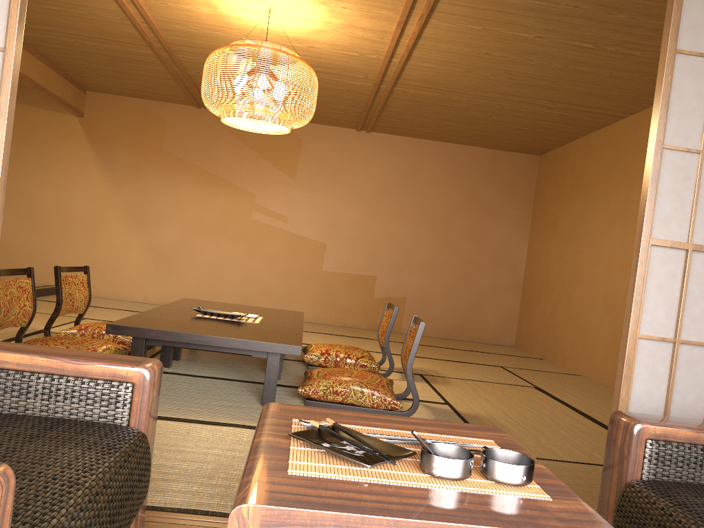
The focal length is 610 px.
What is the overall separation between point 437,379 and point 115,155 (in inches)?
199

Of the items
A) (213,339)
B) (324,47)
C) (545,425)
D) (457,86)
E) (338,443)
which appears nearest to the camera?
(338,443)

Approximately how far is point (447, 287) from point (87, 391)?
6754 millimetres

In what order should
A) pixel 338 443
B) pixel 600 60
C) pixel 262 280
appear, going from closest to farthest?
pixel 338 443 → pixel 600 60 → pixel 262 280

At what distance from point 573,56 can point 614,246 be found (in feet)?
6.61

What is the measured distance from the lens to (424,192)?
7794 mm

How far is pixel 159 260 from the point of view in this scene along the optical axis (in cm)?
758

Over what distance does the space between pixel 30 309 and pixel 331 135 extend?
4762mm

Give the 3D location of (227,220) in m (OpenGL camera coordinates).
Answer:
(-1.55, 0.70, -7.63)

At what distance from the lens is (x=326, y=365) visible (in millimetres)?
4433

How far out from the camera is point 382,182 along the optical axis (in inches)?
305

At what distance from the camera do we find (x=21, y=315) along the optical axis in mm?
3621

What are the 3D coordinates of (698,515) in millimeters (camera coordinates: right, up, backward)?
(686, -475, -1208)

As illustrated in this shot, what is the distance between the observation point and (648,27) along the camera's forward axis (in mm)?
3781

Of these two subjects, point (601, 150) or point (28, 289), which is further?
point (601, 150)

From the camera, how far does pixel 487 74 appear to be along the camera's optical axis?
5025 mm

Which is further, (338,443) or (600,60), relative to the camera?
(600,60)

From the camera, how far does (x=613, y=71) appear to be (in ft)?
15.1

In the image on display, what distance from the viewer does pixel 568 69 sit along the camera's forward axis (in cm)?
468

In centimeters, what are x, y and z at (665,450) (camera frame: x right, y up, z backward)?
(75, -42, -146)

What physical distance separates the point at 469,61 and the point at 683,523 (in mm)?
4189

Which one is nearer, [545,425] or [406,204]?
[545,425]

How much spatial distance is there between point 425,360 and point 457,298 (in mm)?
2331
